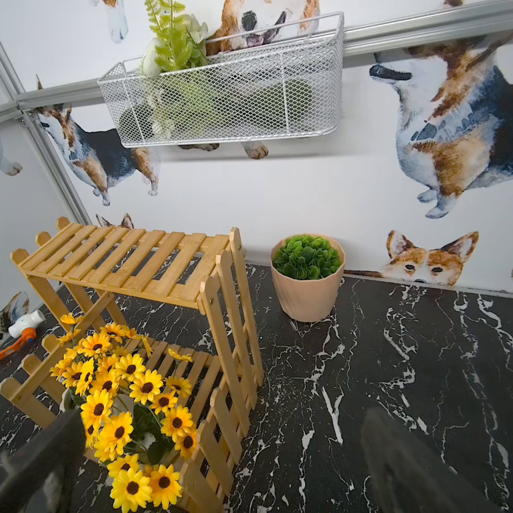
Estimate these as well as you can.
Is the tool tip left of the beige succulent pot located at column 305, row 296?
Yes
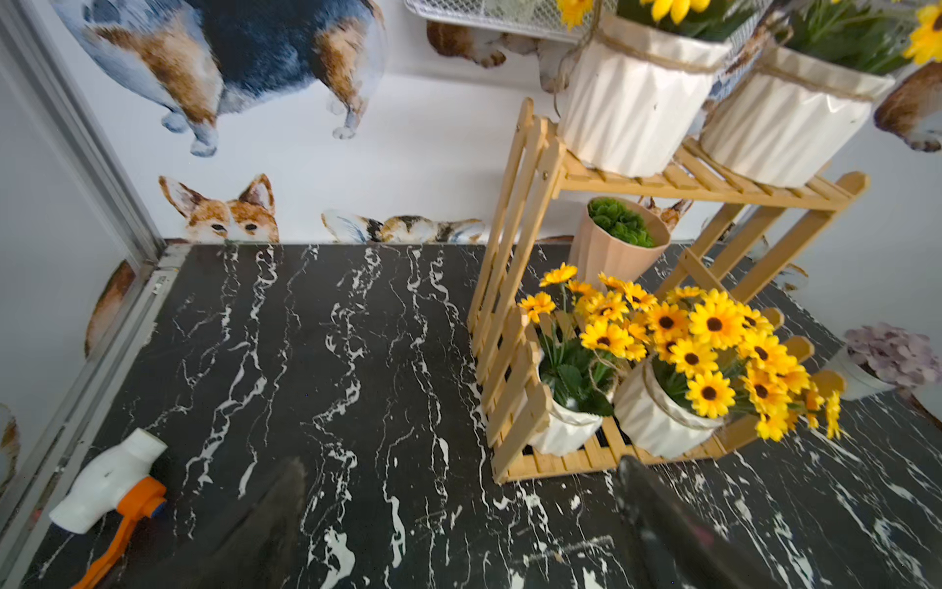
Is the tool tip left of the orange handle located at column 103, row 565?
No
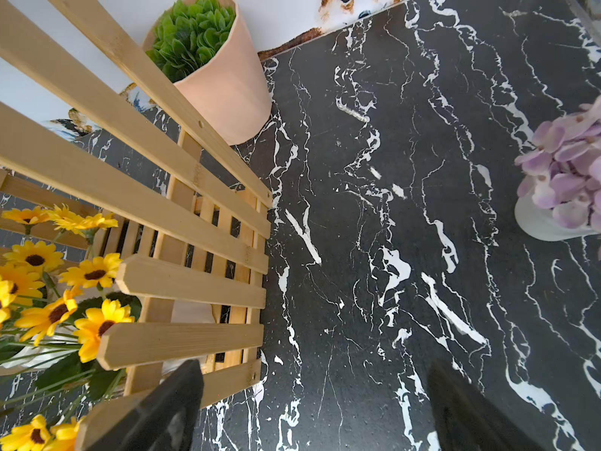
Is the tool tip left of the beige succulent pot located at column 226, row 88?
No
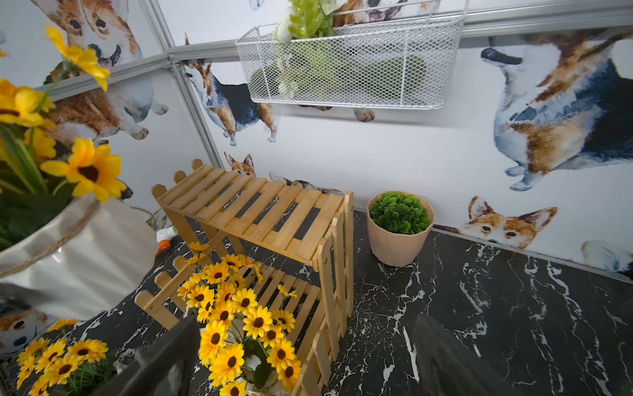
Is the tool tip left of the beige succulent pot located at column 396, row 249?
Yes
